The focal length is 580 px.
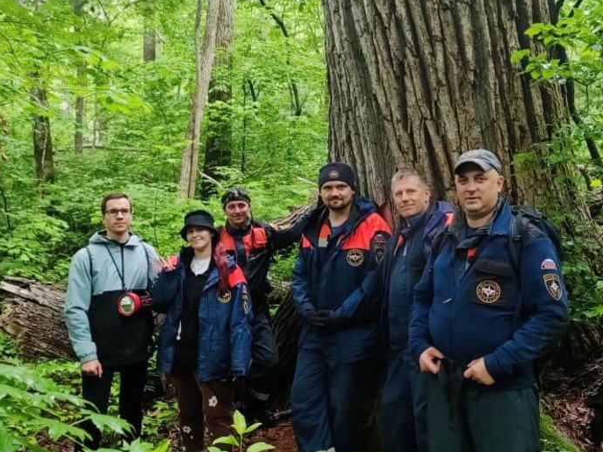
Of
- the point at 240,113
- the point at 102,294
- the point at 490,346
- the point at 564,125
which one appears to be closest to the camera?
the point at 490,346

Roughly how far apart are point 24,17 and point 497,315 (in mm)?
3184

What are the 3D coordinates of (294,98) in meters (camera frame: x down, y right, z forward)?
(-2.99, -0.17, 13.56)

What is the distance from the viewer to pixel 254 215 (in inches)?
286

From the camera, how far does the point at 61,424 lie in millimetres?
1786

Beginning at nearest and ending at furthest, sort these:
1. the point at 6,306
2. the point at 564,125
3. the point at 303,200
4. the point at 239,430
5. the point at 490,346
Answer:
the point at 239,430, the point at 490,346, the point at 564,125, the point at 6,306, the point at 303,200

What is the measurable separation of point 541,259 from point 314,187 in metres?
3.14

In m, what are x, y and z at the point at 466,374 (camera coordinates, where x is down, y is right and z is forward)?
(0.67, 0.74, 2.60)

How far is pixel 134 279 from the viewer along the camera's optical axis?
4.11 meters

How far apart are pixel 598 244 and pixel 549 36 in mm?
1280

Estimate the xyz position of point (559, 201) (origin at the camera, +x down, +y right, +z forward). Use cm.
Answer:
(-15, 157, 353)

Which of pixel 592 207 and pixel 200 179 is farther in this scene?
pixel 200 179

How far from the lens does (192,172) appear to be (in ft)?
29.8

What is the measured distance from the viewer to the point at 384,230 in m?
3.58

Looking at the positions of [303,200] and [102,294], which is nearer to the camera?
[102,294]

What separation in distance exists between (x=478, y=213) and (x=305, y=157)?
28.3 feet

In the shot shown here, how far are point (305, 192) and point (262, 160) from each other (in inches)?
156

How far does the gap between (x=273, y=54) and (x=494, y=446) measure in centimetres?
1051

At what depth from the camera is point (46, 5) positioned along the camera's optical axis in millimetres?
3910

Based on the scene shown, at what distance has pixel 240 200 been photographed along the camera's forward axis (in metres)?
4.01

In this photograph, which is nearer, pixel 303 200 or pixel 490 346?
pixel 490 346

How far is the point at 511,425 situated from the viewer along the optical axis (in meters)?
2.58

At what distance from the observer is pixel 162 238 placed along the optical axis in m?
6.77
